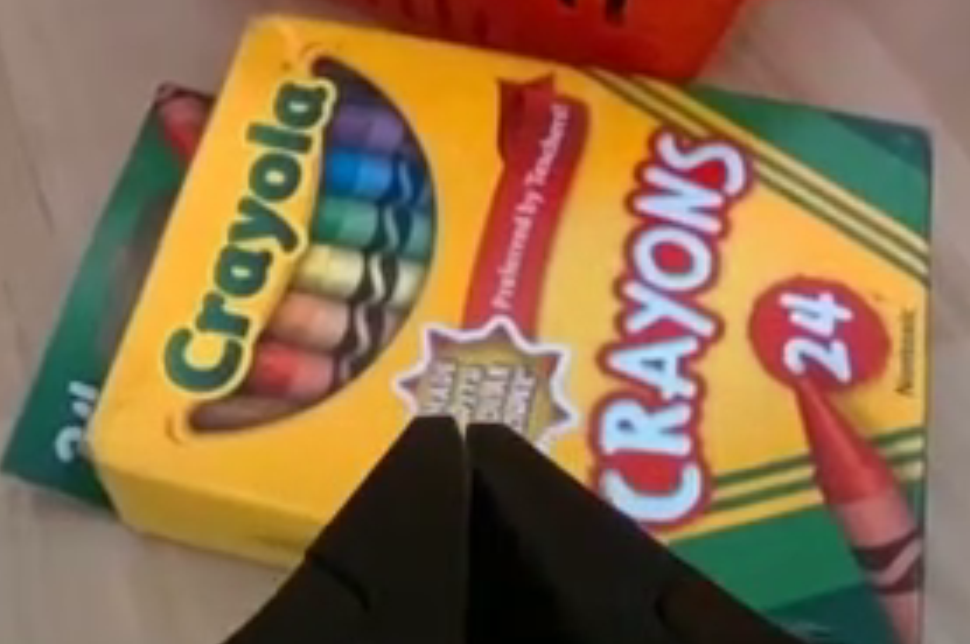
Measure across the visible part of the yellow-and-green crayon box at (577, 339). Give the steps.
Real span ~ 10.1 cm
Edges: (152, 267), (922, 399)
Span in the image = sqrt((922 - 152)**2 + (399 - 267)**2) = 781 px
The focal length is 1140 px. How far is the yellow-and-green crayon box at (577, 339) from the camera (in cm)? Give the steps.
Depth = focal length * real span / span in the image = 1140 * 10.1 / 781 = 14.7 cm
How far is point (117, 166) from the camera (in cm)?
19.7
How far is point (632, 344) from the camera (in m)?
0.147
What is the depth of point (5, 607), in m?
0.160
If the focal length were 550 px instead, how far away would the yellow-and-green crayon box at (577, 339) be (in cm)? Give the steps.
Depth = focal length * real span / span in the image = 550 * 10.1 / 781 = 7.1 cm
